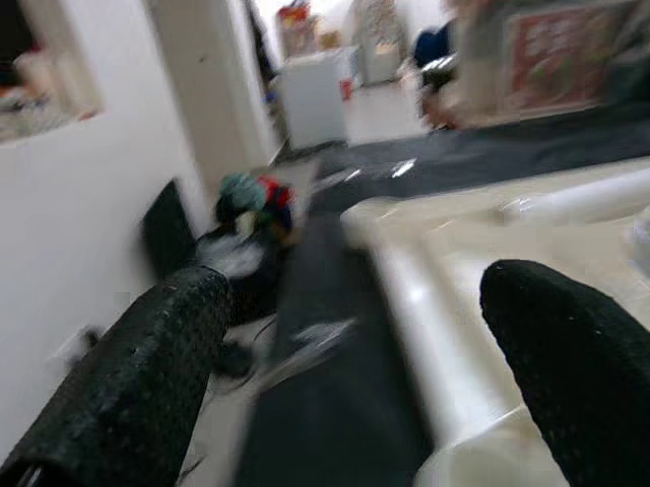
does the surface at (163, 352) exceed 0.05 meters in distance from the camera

yes

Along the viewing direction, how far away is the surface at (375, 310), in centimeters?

34.5 centimeters

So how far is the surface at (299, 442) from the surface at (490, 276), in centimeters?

19.4 centimeters

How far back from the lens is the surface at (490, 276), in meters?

0.098 meters

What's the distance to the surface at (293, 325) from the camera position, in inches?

13.4 inches

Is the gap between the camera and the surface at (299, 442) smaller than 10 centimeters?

no

